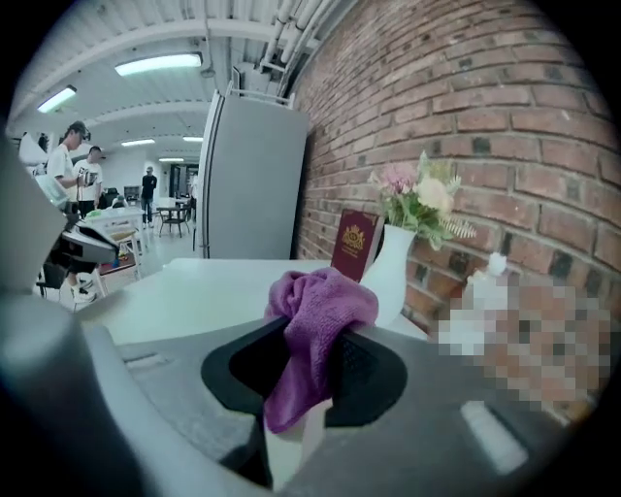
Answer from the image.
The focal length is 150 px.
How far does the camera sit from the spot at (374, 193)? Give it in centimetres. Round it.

42 centimetres.

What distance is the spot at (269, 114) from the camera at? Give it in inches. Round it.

25 inches.

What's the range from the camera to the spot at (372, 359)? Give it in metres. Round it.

0.05 metres.

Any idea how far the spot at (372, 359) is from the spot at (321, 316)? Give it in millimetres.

37 millimetres.

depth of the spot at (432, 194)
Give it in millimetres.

161 millimetres.

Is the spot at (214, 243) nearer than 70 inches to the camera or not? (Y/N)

Y.

